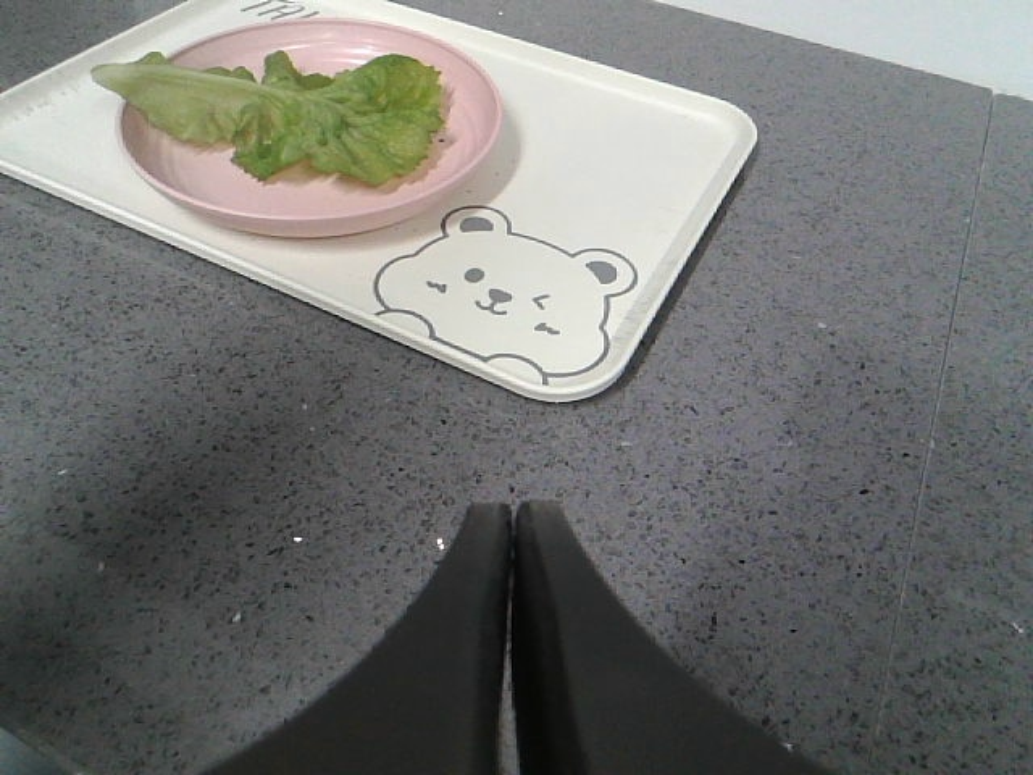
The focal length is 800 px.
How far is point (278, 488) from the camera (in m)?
0.299
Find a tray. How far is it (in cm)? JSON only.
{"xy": [533, 278], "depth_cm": 39.1}
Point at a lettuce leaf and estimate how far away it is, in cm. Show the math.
Pixel: (363, 125)
Edges: (145, 115), (442, 120)
Apparent size = sqrt((442 - 145)^2 + (120 - 115)^2) = 297 px
True size: about 15.5 cm
Depth = focal length * true size / apparent size = 800 * 15.5 / 297 = 41.8 cm
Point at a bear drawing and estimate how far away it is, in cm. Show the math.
Pixel: (493, 291)
Edges: (408, 255), (606, 328)
Apparent size = sqrt((606 - 408)^2 + (328 - 255)^2) = 211 px
True size: about 10.5 cm
Depth = focal length * true size / apparent size = 800 * 10.5 / 211 = 39.8 cm
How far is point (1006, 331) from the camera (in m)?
0.389
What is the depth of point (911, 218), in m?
0.451
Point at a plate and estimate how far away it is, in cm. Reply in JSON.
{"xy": [328, 205], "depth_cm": 40.9}
